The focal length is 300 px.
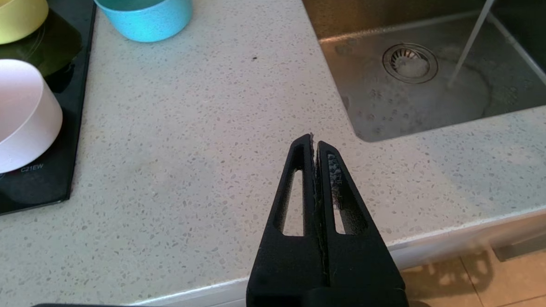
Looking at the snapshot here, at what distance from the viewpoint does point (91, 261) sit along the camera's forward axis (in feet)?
0.874

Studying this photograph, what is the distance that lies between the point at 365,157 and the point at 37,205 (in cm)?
32.0

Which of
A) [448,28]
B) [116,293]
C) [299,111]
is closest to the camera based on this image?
[116,293]

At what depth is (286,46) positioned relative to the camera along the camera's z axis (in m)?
0.381

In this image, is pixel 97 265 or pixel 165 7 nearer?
pixel 97 265

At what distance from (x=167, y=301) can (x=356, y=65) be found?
1.961 ft

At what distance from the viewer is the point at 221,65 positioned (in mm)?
370

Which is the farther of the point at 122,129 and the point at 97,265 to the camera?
the point at 122,129

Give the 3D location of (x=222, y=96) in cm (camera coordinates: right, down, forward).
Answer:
(-5.7, -6.5, 34.6)

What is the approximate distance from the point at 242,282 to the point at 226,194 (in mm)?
80

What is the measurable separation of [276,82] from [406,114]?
0.364m

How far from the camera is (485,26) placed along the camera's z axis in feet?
2.279

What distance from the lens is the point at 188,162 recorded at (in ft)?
1.009

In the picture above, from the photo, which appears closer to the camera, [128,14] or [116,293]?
[116,293]

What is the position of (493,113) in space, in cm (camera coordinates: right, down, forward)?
(44.1, -8.0, 58.4)

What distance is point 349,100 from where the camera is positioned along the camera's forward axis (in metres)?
0.628

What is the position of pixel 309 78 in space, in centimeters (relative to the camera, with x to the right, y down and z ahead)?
(4.3, -8.8, 35.2)

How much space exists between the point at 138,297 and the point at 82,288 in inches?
1.99

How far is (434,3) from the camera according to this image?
674 mm

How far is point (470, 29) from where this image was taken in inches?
27.41

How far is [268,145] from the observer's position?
31.0cm

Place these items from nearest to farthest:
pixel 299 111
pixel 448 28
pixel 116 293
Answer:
pixel 116 293, pixel 299 111, pixel 448 28

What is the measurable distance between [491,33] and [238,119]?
2.280 feet
